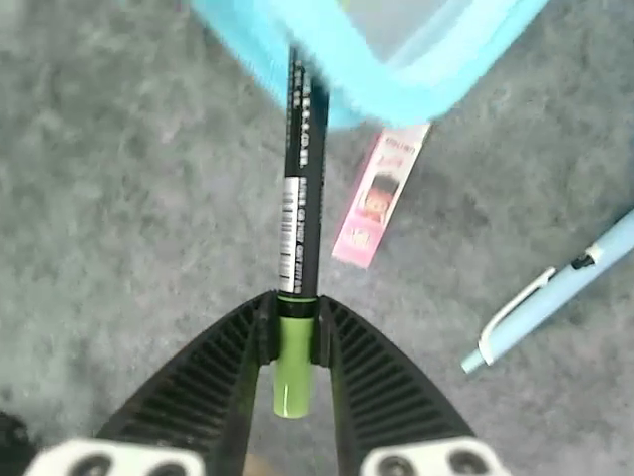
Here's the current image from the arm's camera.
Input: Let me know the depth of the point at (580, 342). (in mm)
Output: The point at (580, 342) sits about 213 mm away.
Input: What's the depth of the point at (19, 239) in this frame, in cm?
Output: Its depth is about 19.1 cm.
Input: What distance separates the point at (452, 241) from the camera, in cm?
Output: Maybe 19.6 cm.
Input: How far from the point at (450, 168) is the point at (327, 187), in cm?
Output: The distance is about 5.0 cm.
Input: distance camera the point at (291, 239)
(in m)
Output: The depth is 0.121 m.
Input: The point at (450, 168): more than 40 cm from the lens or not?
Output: Nope.
